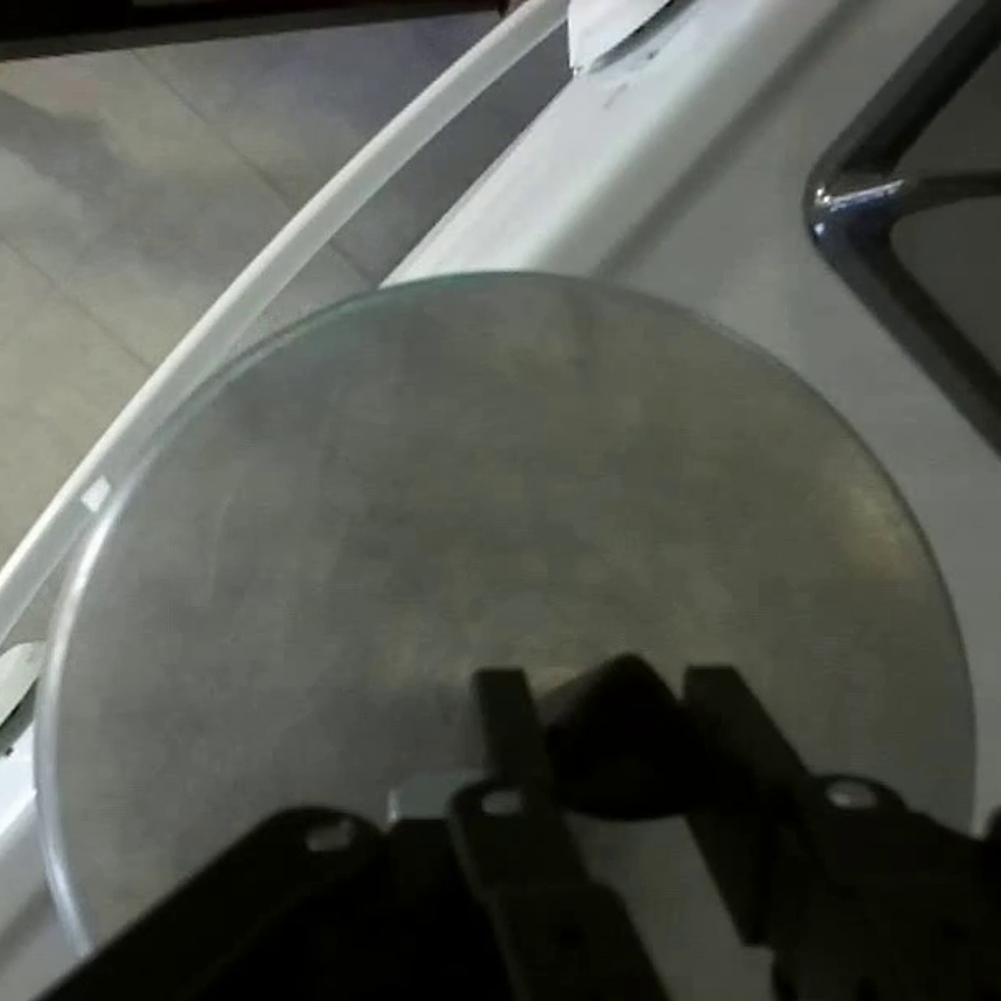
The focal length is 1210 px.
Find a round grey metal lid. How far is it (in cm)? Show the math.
Location: (502, 475)
Edge pixels: (53, 640), (913, 522)
Size in pixels = √((913 − 53)² + (640 − 522)²) = 868 px
Physical size ≈ 13.2 cm
Distance = focal length × physical size ÷ size in pixels = 1210 × 13.2 ÷ 868 = 18.4 cm
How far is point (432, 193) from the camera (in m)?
1.267
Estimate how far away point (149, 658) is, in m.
0.170
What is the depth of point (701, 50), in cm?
35.9
